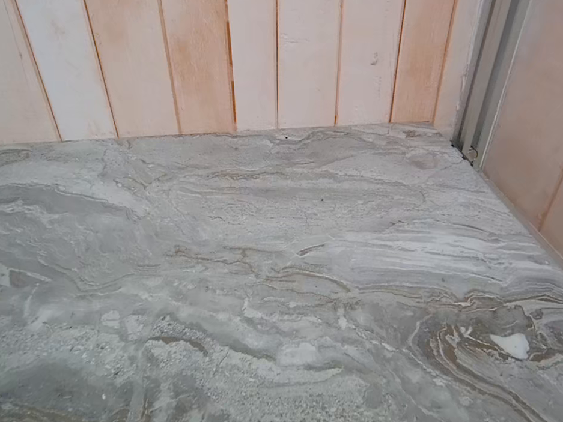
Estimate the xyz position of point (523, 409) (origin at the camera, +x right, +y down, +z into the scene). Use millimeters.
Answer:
(128, 99, 205)

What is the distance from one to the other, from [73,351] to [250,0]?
1.146ft

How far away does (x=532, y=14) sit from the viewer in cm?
40.6

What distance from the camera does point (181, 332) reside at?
250 millimetres

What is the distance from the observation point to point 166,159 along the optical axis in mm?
432

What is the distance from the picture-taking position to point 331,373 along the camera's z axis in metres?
0.23

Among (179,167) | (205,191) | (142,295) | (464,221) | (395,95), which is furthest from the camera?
(395,95)

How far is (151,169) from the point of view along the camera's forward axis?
41.7cm

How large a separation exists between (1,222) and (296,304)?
267 mm

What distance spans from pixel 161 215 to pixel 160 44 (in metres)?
0.19

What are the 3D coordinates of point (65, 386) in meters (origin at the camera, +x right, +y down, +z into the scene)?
(-0.121, 0.093, 0.221)

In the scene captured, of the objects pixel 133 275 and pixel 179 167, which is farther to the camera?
pixel 179 167

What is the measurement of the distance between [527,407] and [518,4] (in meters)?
0.37

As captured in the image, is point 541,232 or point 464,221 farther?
point 541,232

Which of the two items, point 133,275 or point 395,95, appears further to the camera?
point 395,95

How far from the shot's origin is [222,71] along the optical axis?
457mm

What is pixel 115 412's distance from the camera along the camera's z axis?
0.683ft

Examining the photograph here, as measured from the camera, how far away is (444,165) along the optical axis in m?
0.41

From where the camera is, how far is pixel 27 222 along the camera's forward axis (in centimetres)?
34.8

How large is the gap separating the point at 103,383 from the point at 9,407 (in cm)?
4.8

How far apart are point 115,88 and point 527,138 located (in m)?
0.44

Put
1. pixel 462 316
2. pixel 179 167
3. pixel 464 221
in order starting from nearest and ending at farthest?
pixel 462 316, pixel 464 221, pixel 179 167

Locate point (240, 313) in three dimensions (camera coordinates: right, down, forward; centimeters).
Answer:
(-2.8, 6.4, 26.2)
